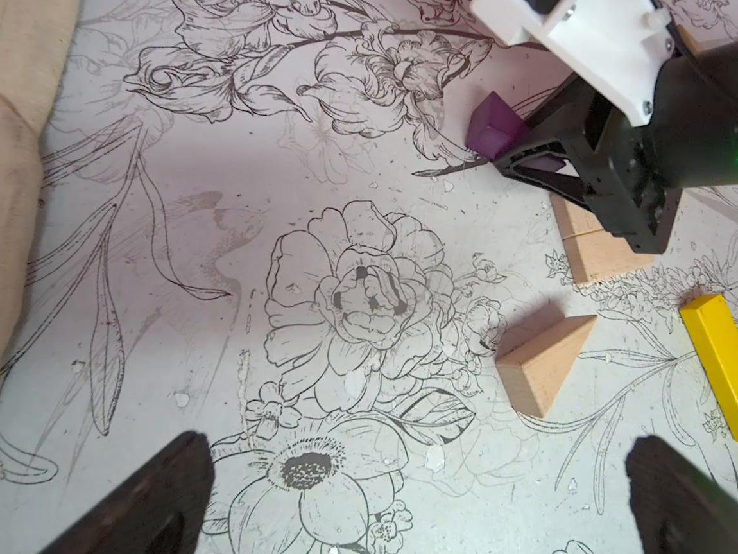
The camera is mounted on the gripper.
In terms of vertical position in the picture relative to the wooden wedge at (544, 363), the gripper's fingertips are further down.
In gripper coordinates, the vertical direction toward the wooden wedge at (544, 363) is down.
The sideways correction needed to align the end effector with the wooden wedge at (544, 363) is 6.5cm to the right.
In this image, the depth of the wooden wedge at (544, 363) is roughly 23.1cm.
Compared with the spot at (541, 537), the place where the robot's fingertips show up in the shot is higher.
